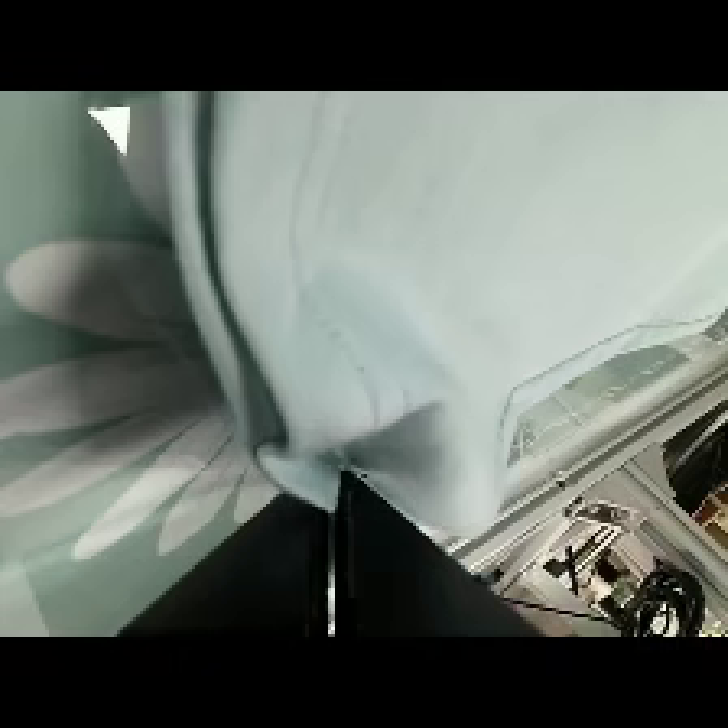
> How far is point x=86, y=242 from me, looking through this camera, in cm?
9 centimeters.
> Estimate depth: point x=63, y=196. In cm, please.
8 centimeters.
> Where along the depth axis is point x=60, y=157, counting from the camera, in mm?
80 millimeters.
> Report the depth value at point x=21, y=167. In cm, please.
8 centimeters.
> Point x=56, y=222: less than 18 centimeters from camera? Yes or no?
Yes.
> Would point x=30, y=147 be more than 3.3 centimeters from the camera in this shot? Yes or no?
Yes.
